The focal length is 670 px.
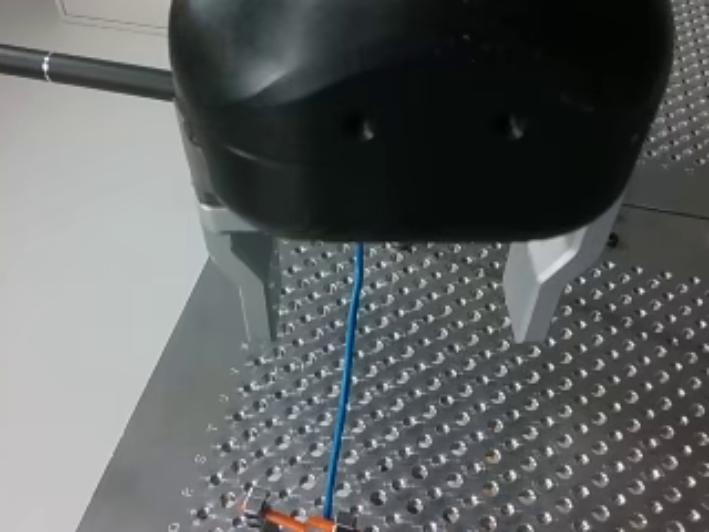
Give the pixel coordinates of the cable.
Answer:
(344,375)

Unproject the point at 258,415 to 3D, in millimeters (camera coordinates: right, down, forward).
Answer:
(-58, 89, 399)

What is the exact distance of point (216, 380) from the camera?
415mm

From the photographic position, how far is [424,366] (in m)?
0.429

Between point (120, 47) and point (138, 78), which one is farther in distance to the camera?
point (120, 47)

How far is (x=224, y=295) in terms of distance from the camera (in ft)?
1.507

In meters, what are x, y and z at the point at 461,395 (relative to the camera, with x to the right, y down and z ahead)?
(0.067, 0.081, 0.418)

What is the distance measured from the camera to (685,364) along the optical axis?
437mm

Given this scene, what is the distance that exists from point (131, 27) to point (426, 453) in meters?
1.856

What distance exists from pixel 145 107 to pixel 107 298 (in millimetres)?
644

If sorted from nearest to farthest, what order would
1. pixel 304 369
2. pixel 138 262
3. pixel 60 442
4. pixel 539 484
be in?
pixel 539 484
pixel 304 369
pixel 60 442
pixel 138 262

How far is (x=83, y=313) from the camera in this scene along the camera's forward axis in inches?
55.45

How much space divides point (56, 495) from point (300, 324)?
37.31 inches

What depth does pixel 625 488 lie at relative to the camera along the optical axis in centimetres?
37.9

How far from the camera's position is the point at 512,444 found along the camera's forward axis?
0.397m

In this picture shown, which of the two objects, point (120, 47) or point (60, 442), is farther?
point (120, 47)

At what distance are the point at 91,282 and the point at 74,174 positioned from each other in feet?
1.156

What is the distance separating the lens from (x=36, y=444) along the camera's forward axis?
1.223 m
